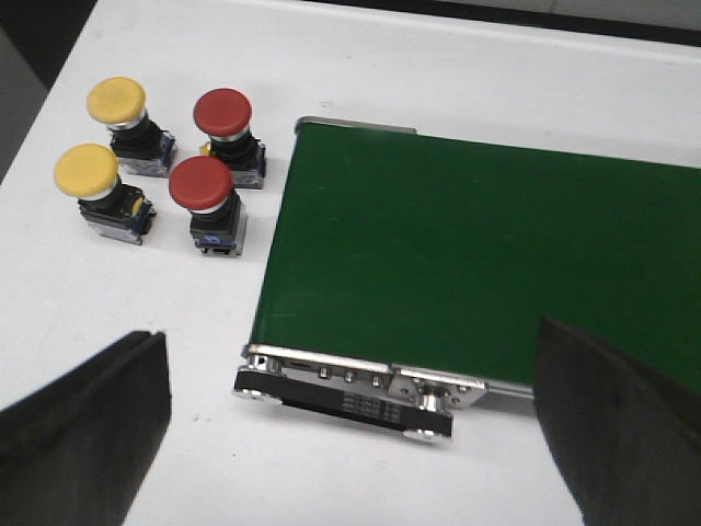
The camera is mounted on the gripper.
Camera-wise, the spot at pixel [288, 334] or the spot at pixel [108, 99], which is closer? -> The spot at pixel [288, 334]
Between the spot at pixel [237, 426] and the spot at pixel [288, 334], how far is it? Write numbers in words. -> Nine centimetres
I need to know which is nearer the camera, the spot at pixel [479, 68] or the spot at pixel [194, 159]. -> The spot at pixel [194, 159]
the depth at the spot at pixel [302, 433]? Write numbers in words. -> Thirty-four centimetres
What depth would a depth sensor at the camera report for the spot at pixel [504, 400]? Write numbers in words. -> Thirty-five centimetres
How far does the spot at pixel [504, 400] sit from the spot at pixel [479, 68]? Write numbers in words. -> Twenty-eight centimetres
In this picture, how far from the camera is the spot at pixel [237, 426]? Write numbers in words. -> Thirty-four centimetres
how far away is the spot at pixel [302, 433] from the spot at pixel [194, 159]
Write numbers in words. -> Eighteen centimetres
